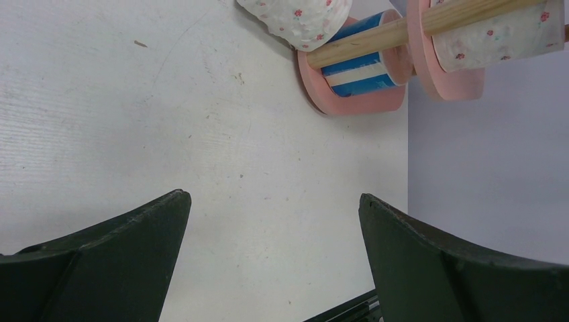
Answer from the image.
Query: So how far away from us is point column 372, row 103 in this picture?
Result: 58.6 cm from the camera.
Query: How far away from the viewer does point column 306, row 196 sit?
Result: I'd estimate 47.2 cm.
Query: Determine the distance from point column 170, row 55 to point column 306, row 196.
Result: 28.3 cm or so.
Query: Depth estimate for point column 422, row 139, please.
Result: About 79.7 cm from the camera.
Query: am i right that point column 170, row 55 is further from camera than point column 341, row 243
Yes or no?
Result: No.
